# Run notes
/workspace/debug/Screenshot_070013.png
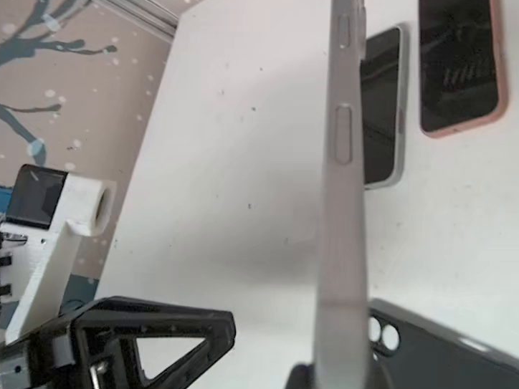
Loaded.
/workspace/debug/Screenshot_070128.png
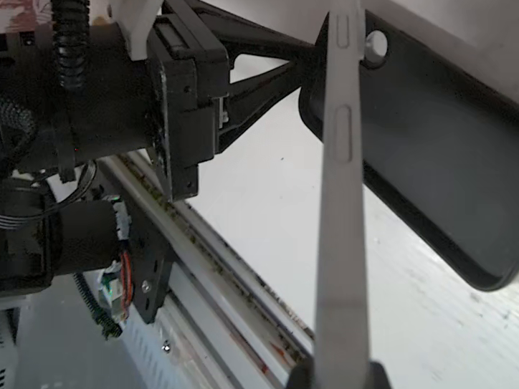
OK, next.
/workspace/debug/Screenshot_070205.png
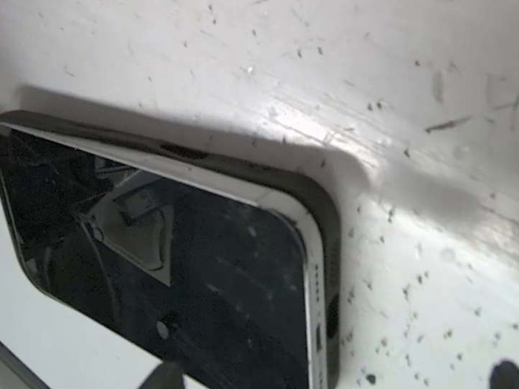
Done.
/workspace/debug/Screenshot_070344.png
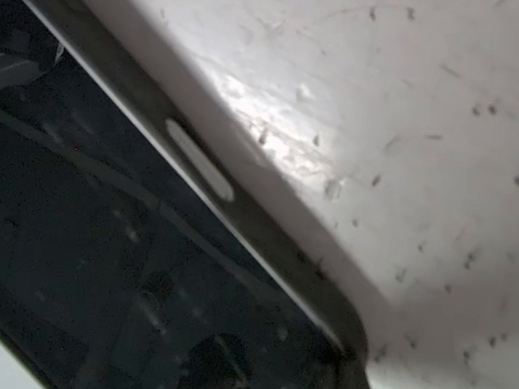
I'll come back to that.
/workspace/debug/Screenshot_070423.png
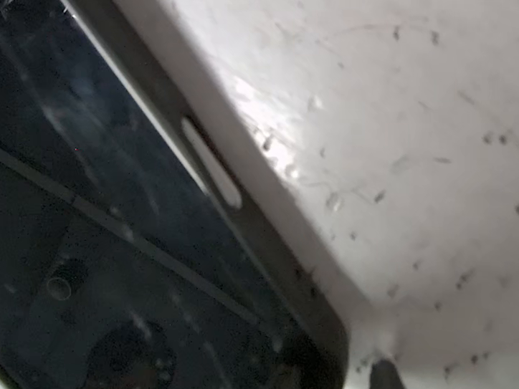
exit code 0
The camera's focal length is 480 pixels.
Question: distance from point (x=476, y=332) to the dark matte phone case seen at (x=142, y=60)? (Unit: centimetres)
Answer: 7.9 cm

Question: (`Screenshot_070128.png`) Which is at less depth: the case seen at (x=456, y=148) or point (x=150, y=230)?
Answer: the case seen at (x=456, y=148)

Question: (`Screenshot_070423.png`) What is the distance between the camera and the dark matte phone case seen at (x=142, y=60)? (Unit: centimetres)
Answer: 8.7 cm

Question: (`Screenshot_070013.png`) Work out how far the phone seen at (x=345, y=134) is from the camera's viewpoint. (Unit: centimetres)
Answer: 9.7 cm

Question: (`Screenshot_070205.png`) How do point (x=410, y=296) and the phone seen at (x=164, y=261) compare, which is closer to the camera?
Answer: point (x=410, y=296)

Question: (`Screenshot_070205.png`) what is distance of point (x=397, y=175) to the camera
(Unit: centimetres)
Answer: 11.8 cm

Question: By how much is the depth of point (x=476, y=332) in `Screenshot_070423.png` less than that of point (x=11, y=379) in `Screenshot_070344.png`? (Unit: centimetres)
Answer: 6.0 cm

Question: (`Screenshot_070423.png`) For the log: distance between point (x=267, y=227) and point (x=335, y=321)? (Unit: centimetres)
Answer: 2.3 cm

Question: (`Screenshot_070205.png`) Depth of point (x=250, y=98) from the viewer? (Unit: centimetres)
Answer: 13.5 cm

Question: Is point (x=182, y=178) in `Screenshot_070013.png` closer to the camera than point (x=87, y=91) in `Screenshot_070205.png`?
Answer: no

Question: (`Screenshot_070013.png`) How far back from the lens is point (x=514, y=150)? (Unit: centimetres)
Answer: 31.8 cm

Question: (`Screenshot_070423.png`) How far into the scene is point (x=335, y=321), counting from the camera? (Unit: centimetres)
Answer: 10.1 cm

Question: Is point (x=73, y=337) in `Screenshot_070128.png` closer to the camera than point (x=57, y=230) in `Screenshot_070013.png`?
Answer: no

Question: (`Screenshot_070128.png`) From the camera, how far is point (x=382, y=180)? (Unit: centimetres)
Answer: 24.7 cm

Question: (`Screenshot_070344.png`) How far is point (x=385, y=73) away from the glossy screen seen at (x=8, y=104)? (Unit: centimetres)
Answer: 7.0 cm

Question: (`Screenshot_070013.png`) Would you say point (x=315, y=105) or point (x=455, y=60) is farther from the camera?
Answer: point (x=315, y=105)

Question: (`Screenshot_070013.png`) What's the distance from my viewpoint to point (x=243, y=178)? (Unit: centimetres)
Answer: 58.7 cm

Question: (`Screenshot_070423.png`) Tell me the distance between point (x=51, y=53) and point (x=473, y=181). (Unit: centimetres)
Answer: 7.6 cm

